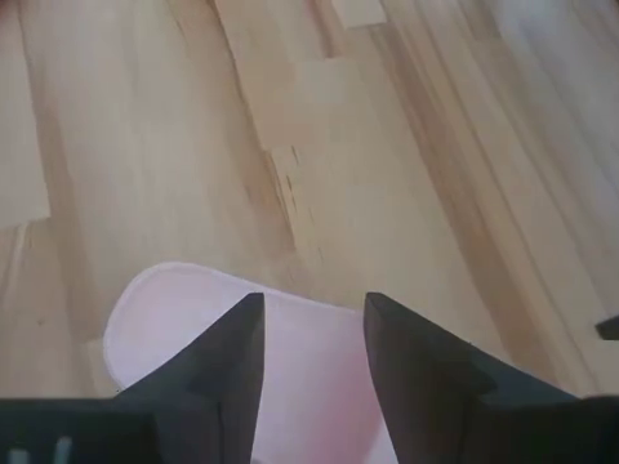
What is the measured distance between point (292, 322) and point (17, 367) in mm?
152

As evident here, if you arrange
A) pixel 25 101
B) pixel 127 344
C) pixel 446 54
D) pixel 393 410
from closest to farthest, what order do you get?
pixel 393 410 < pixel 127 344 < pixel 25 101 < pixel 446 54

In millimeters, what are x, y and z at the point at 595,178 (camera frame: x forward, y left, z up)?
(332, -217, 41)

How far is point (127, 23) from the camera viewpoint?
295 millimetres

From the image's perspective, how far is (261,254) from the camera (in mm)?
260

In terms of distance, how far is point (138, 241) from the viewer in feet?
0.810

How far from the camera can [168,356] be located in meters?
0.208

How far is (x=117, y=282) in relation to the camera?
237 mm

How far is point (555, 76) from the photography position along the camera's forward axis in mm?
360

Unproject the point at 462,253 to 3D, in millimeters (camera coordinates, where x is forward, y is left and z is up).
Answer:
(288, -102, -14)

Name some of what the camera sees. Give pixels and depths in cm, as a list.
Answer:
- pale pink slide (181,324): 21.3 cm

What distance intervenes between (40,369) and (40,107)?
16.6cm

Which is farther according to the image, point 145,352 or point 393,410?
point 145,352

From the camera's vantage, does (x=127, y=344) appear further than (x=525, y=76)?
No

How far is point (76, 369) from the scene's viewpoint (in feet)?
0.715

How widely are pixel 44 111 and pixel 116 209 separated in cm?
8.6

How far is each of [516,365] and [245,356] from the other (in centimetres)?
25.0

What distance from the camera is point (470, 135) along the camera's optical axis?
32.2 centimetres
